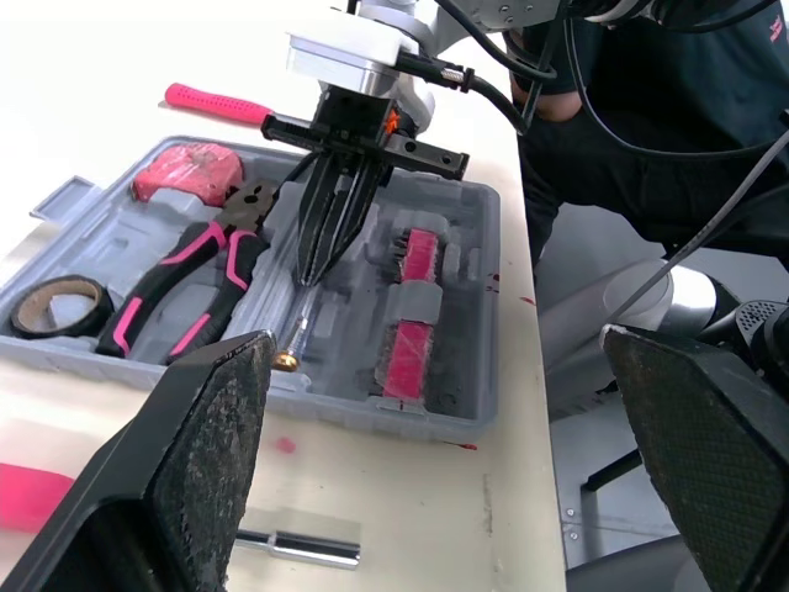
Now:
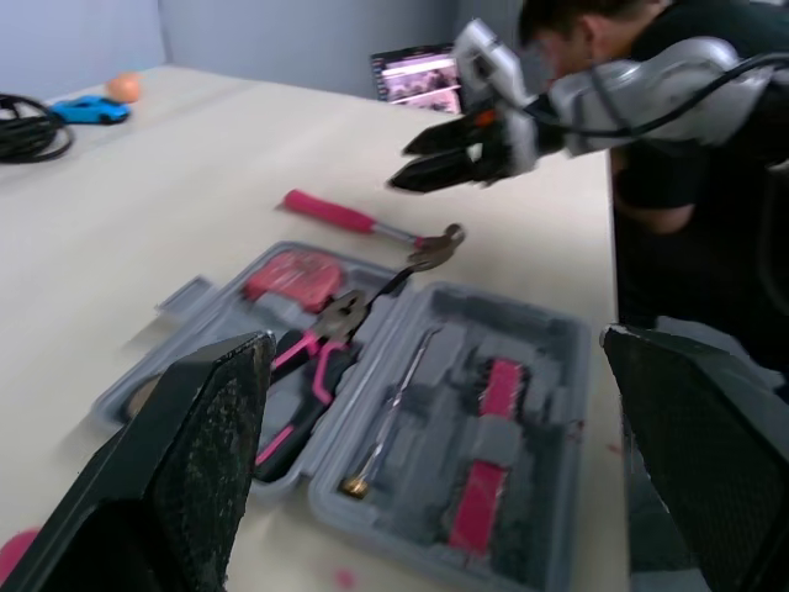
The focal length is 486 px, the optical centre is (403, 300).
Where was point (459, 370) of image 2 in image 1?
[376, 245]
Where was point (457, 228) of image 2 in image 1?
hidden
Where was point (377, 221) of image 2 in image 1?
[273, 110]
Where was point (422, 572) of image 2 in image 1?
[360, 425]
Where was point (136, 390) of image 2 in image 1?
[22, 299]
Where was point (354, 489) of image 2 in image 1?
[285, 361]
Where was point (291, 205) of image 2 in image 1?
[174, 99]
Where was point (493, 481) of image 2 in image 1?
[420, 336]
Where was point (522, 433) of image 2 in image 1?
[442, 293]
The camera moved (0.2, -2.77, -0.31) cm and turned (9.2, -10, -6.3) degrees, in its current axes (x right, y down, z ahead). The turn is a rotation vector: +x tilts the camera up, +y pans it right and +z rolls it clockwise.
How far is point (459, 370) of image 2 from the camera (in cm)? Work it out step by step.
In image 1: (376, 245)
Lens distortion: small
Corrected for the turn = (376, 245) rotated by (-9.2, 10, 6.3) degrees = (463, 325)
Shift in y = 325 - 370 = -45 px
Pixels from centre = 325 - 300 = 25 px
Depth = (focal length × move down - pixels from centre × move ahead) / shift = (486 × (-2.77) - 25 × (-0.31)) / (-45) = (-1346.22 - (-7.75)) / (-45) = -1338.47 / (-45) = 29.7 cm
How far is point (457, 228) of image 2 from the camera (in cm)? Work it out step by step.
In image 1: hidden, so can't triangulate
Estimated depth ≈ 43.0 cm
